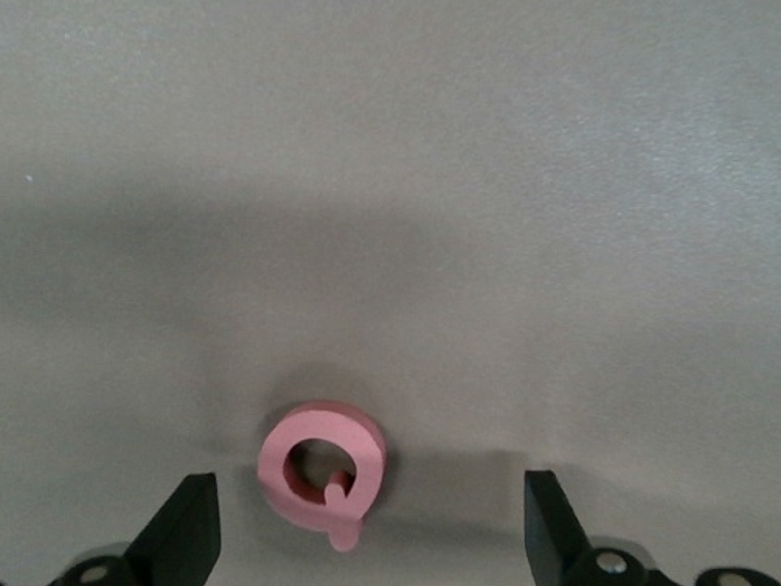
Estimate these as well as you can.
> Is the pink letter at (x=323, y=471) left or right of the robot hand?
left
